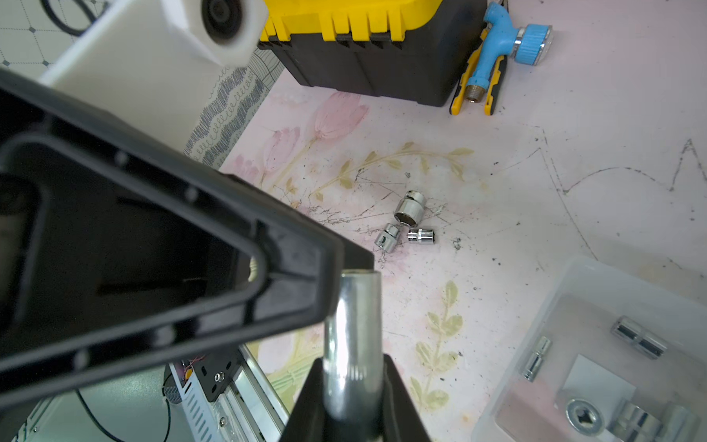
Q: What's the as-the-crow-flies distance from the blue hose nozzle @ (501, 45) to pixel (313, 164) in millimetres? Roughly is fine. Reply in plain English.
A: From the blue hose nozzle @ (501, 45) to pixel (313, 164) it is 302 millimetres.
Q: Find the depth of the blue hose nozzle @ (501, 45). Answer in millimetres. Roughly is fine. Reply in plain English.
A: The depth of the blue hose nozzle @ (501, 45) is 321 millimetres.
Q: Work out how far pixel (603, 85) is from the camera's viewpoint. Answer in millimetres. Roughly is fine. Reply in plain English.
A: By my estimate, pixel (603, 85) is 287 millimetres from the camera.
Q: For this image, determine the depth of pixel (324, 85). Answer in millimetres. Roughly is fine. Reply in plain English.
A: From the viewpoint of this photo, pixel (324, 85) is 502 millimetres away.
Q: how far is it pixel (234, 155) to pixel (561, 314)
Answer in millimetres. Roughly is fine. Reply in plain English.
A: distance from pixel (234, 155) to pixel (561, 314) is roughly 606 millimetres
Q: How far is pixel (180, 72) from where the picture was taken in millimetres? Roughly is fine. Reply in plain English.
A: Pixel (180, 72) appears at a camera distance of 103 millimetres.
